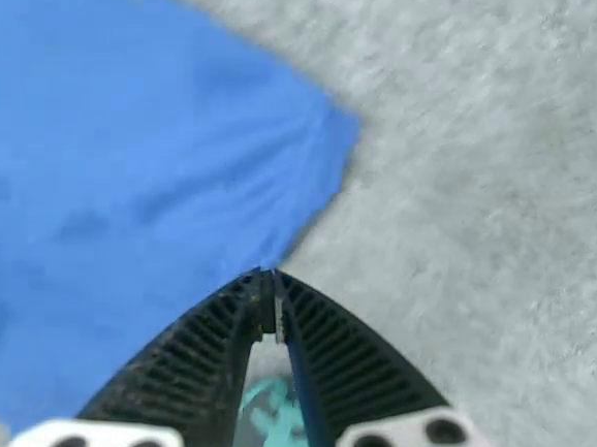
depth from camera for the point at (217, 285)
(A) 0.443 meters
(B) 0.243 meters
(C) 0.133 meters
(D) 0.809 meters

(B) 0.243 meters

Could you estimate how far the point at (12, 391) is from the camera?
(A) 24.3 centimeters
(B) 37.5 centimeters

(A) 24.3 centimeters

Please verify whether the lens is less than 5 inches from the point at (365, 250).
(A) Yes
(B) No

(B) No

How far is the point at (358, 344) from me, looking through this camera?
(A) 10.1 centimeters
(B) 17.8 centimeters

(A) 10.1 centimeters

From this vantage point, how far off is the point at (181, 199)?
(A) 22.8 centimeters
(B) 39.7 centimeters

(A) 22.8 centimeters

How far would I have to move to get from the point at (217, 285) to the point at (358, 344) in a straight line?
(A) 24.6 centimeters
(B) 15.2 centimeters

(B) 15.2 centimeters

